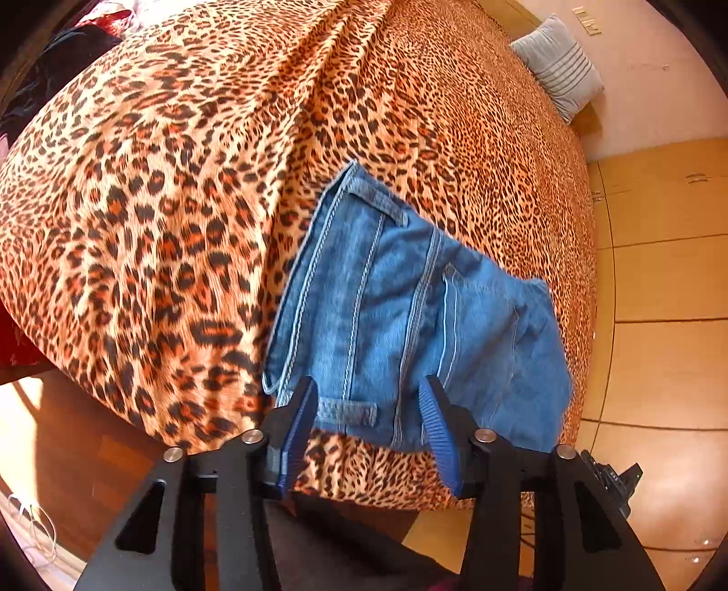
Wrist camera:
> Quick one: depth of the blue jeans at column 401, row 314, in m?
0.199
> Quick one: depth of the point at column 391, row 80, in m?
0.255
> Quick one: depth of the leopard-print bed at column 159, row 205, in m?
0.138
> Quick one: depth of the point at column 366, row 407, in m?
0.170
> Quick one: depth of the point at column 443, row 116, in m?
0.306
